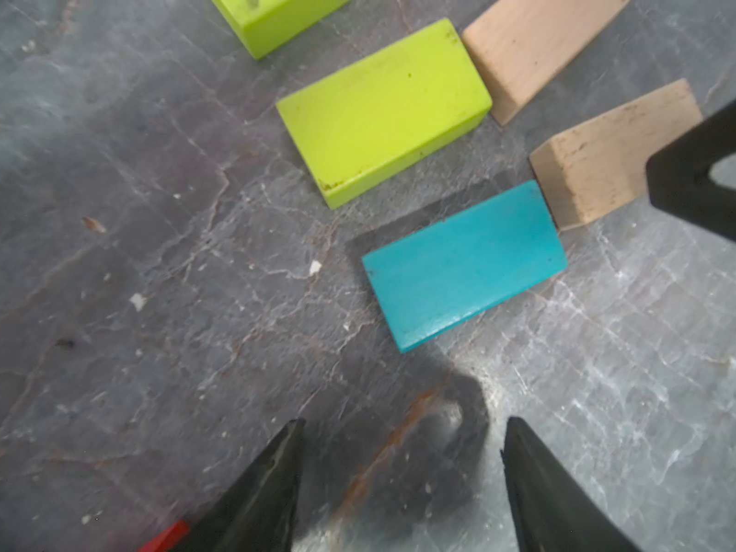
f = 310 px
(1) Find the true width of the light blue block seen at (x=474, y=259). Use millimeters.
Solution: 28 mm.
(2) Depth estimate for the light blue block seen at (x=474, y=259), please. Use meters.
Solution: 0.096 m.
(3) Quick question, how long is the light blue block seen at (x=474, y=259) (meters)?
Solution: 0.061 m.
